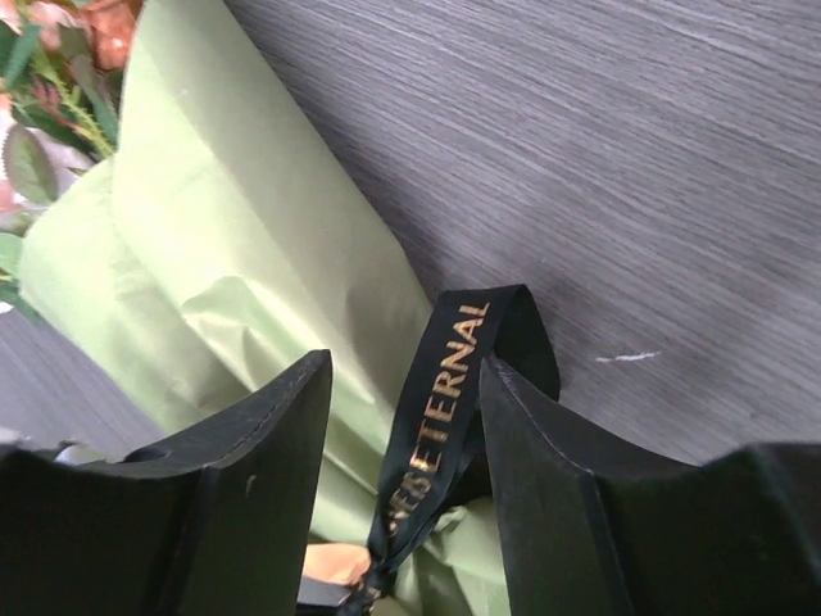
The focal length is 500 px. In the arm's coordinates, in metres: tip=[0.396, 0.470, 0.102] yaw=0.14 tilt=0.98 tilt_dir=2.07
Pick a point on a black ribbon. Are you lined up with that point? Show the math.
Black ribbon: at (434, 443)
Where the gripper would land if lowered vertically: (430, 363)
Error right in the picture ~ 0.003 m
Error up in the picture ~ -0.026 m
Picture right, in the arm's axes = (cos(yaw), sin(yaw)) = (cos(0.14), sin(0.14)) = (0.990, 0.140)
Picture up, in the arm's axes = (-sin(yaw), cos(yaw)) = (-0.140, 0.990)
Move = error right * picture right + error up * picture up = 0.003 * (0.990, 0.140) + (-0.026) * (-0.140, 0.990) = (0.007, -0.025) m
Goal = tip + move = (0.396, 0.470) + (0.007, -0.025) = (0.403, 0.445) m
Length of the move = sqrt(0.007**2 + (-0.025)**2) = 0.026 m
Lined up (within 0.02 m)? 0.026 >= 0.02, so no
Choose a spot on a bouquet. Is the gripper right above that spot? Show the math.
Bouquet: at (189, 234)
Where the gripper would land if lowered vertically: (430, 363)
Error right in the picture ~ -0.089 m
Error up in the picture ~ 0.045 m
Picture right, in the arm's axes = (cos(yaw), sin(yaw)) = (cos(0.14), sin(0.14)) = (0.990, 0.140)
Picture up, in the arm's axes = (-sin(yaw), cos(yaw)) = (-0.140, 0.990)
Move = error right * picture right + error up * picture up = -0.089 * (0.990, 0.140) + 0.045 * (-0.140, 0.990) = (-0.094, 0.032) m
Goal = tip + move = (0.396, 0.470) + (-0.094, 0.032) = (0.302, 0.502) m
Length of the move = sqrt((-0.094)**2 + 0.032**2) = 0.099 m
Lined up (within 0.02 m)? 0.099 >= 0.02, so no
